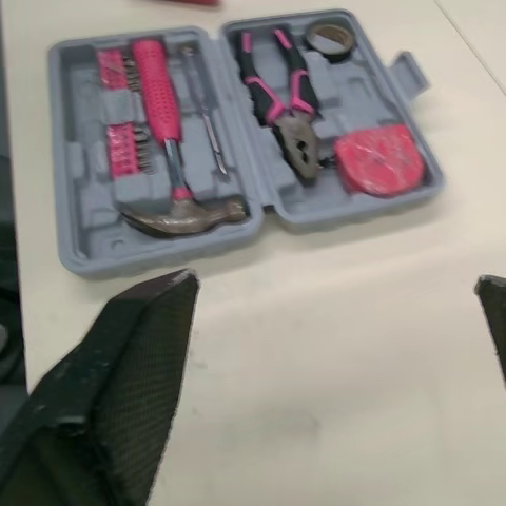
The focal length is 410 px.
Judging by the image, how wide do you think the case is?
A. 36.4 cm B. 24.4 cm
B.
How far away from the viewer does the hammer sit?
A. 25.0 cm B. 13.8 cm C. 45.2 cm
A.
